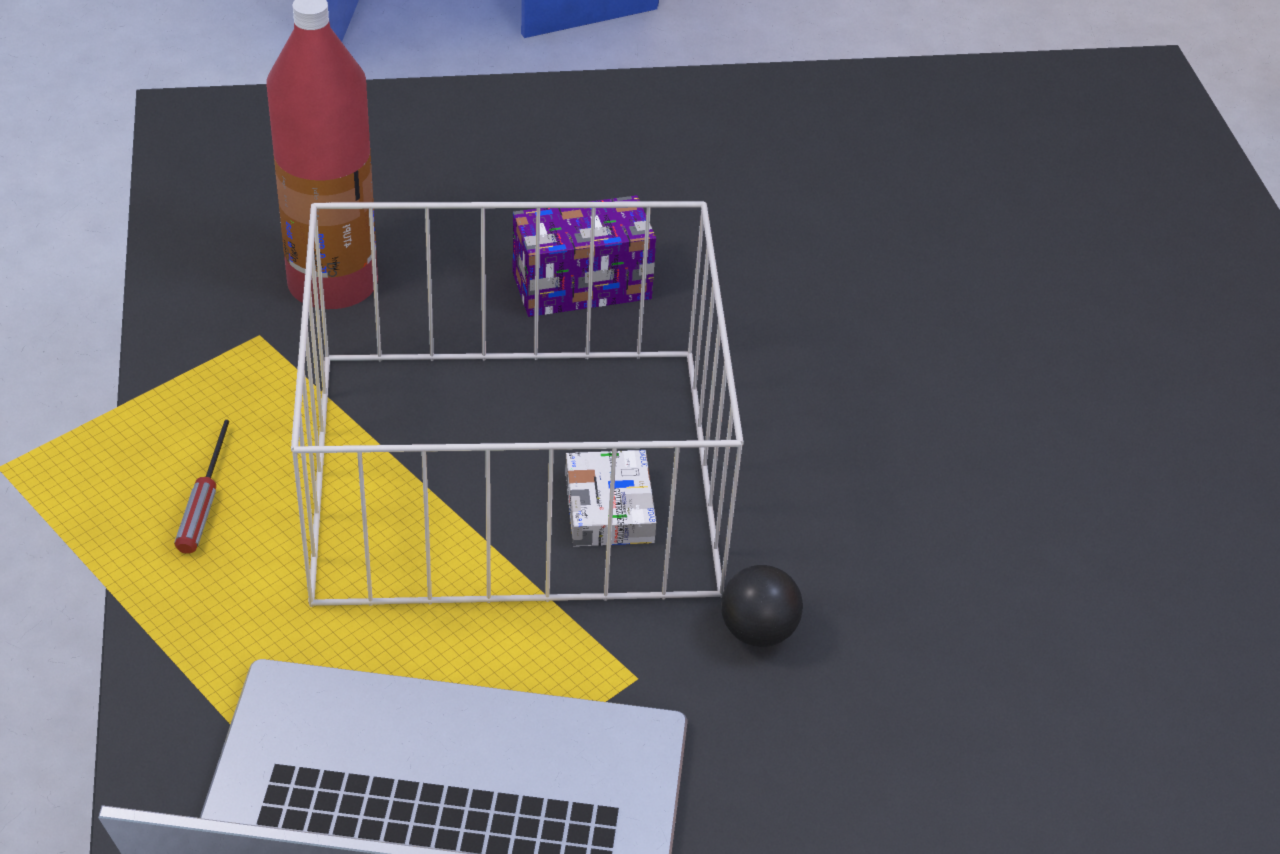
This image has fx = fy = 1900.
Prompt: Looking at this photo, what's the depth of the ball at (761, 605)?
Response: roughly 151 centimetres

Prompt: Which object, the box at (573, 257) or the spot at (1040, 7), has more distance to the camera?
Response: the spot at (1040, 7)

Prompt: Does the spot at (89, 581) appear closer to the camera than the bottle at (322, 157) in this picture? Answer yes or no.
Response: no

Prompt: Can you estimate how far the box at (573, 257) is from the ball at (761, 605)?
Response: roughly 44 centimetres

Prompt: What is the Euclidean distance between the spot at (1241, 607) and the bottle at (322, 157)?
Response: roughly 89 centimetres

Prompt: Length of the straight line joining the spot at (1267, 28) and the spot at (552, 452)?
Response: roughly 248 centimetres

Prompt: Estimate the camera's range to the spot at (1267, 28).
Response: roughly 348 centimetres

